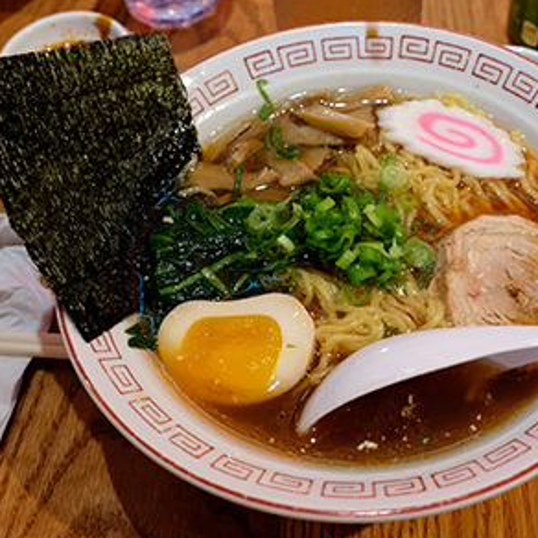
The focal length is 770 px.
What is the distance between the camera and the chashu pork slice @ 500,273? In camera coordinates, the chashu pork slice @ 500,273 has a depth of 30.7 centimeters.
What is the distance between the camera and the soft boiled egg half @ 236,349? In camera coordinates, the soft boiled egg half @ 236,349 has a depth of 27.5 centimeters.
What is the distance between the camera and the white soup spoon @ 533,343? In camera coordinates, the white soup spoon @ 533,343 has a depth of 24.5 centimeters.
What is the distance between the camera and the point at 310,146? In camera coordinates, the point at 310,146 has a depth of 34.8 centimeters.
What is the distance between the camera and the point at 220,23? In camera coordinates, the point at 220,23 has a depth of 43.5 centimeters.
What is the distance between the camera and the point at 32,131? In camera coordinates, the point at 32,131 has a depth of 26.3 centimeters.
